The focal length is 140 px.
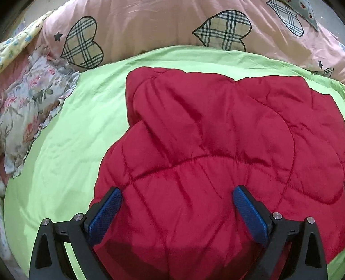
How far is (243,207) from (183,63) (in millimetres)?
400

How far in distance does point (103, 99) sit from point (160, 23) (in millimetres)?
284

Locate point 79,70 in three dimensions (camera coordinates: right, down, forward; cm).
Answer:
(-38.0, -28.2, 43.1)

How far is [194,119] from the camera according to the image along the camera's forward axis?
0.141 m

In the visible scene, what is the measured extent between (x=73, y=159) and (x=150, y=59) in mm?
346

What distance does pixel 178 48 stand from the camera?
380mm

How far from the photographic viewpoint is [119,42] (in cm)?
38.0

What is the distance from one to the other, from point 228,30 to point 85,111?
1.521ft

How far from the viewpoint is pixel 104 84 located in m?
0.351

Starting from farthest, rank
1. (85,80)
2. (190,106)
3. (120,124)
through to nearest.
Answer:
(85,80), (120,124), (190,106)

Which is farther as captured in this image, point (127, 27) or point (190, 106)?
point (127, 27)

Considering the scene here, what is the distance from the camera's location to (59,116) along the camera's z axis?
34.6 cm

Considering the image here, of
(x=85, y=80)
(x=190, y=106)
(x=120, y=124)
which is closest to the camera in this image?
(x=190, y=106)

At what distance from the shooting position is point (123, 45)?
0.388m

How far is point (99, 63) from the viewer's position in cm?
42.8

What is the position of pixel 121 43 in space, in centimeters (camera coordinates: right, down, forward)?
(-17.7, -33.4, 38.4)

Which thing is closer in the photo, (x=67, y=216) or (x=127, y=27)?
(x=67, y=216)

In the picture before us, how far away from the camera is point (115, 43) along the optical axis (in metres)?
0.382

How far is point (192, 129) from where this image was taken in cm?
13.8

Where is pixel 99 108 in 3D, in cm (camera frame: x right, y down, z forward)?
(-18.1, -7.8, 31.1)

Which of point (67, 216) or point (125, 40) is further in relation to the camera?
point (125, 40)

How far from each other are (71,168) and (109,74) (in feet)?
0.932

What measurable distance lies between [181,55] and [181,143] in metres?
0.378
